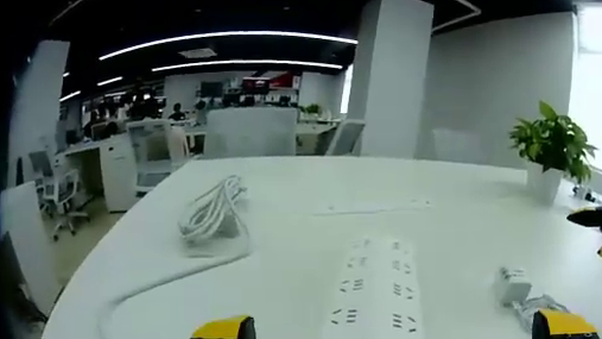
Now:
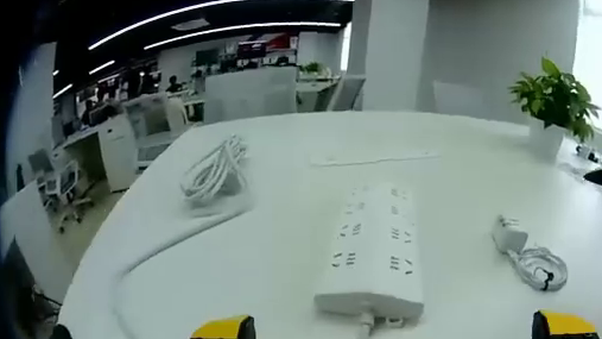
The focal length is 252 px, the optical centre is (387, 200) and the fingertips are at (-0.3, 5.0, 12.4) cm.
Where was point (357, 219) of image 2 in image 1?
[359, 274]
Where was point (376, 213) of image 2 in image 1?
[378, 268]
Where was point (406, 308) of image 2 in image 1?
out of view
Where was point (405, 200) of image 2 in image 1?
[407, 254]
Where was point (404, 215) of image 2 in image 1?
[406, 271]
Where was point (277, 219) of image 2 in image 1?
[275, 268]
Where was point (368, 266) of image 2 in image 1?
[369, 324]
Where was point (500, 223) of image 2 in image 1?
[503, 274]
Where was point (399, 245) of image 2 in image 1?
[401, 302]
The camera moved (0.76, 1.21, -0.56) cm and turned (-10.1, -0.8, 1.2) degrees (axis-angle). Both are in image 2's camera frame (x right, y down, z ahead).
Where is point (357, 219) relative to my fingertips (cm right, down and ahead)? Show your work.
In image 1: (359, 274)
Lens distortion: small
Without the rotation = (359, 274) rotated by (10.1, 0.8, -1.2) degrees = (365, 228)
Disparity in y = 228 − 219 = 9 px, too small to triangulate
Estimated depth ≈ 27.6 cm
Right of the camera = (x − centre x) × depth ÷ focal length = (357 − 387) × 27.6 ÷ 252 = -3.3 cm
Down from the camera = (y − centre y) × depth ÷ focal length = (219 − 200) × 27.6 ÷ 252 = 2.1 cm
Offset = (right, down, depth) − fingertips = (-3.3, 2.1, 27.6) − (-0.3, 5.0, 12.4) = (-3.0, -2.9, 15.2) cm
Would closing now pinch that exact spot? no
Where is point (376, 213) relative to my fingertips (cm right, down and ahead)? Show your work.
In image 1: (378, 268)
Lens distortion: too large to triangulate
Estimated depth ≈ 28.6 cm
Right of the camera = (x − centre x) × depth ÷ focal length = (376 − 387) × 28.6 ÷ 252 = -1.2 cm
Down from the camera = (y − centre y) × depth ÷ focal length = (213 − 200) × 28.6 ÷ 252 = 1.5 cm
Offset = (right, down, depth) − fingertips = (-1.2, 1.5, 28.6) − (-0.3, 5.0, 12.4) = (-0.9, -3.5, 16.2) cm
Would closing now pinch that exact spot? no
